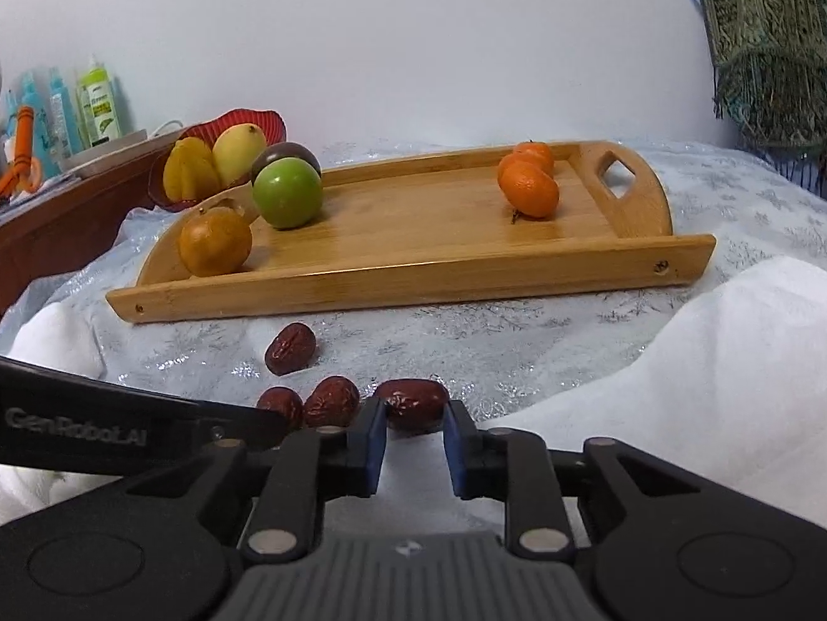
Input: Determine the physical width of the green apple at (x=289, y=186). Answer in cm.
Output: Around 5.8 cm
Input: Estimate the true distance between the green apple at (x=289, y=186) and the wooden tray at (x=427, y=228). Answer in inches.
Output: Around 4.7 in
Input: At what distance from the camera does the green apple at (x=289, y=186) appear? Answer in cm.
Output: Around 35.6 cm
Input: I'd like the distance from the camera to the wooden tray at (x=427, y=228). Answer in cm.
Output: Around 32.5 cm
